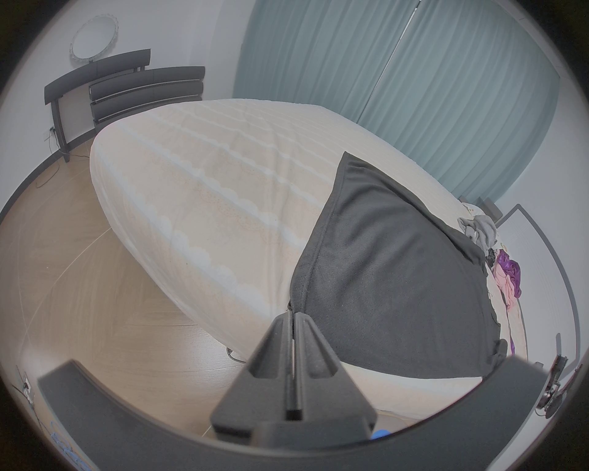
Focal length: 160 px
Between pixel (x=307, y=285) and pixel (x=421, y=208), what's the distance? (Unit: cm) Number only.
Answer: 34.9
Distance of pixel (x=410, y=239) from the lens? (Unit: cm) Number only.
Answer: 22.0
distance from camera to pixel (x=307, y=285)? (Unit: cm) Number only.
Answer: 13.0
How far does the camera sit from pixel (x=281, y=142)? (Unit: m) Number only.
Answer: 0.306
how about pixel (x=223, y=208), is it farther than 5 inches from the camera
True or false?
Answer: true
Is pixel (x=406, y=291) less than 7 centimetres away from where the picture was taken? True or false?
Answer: false
